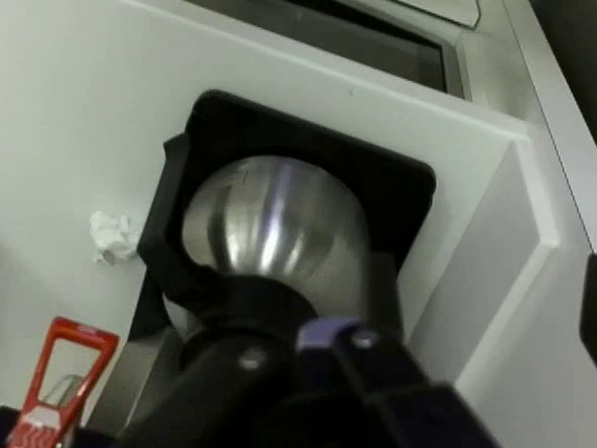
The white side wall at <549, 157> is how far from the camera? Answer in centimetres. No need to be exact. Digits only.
55

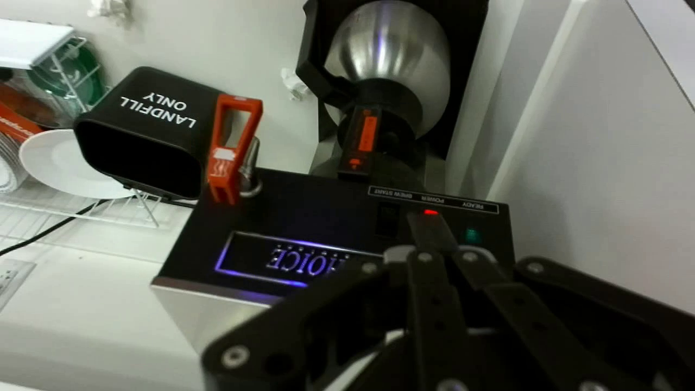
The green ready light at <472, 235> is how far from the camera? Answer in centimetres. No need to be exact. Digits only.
27

